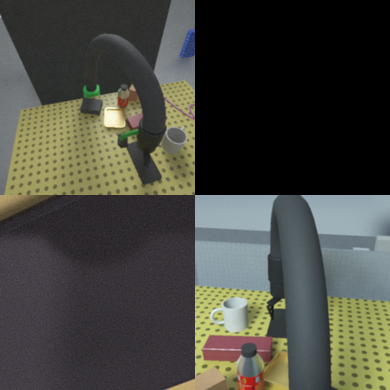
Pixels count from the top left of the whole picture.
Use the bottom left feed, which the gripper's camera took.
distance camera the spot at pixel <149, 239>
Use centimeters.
12.2 centimeters or so.
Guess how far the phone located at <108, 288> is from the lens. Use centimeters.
Approximately 12.8 centimeters.
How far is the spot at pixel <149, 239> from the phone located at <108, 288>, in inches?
About 0.7 inches, straight-line.
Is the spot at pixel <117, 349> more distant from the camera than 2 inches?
yep
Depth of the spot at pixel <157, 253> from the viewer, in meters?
Approximately 0.124 meters.
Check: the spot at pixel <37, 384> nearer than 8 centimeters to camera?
nope
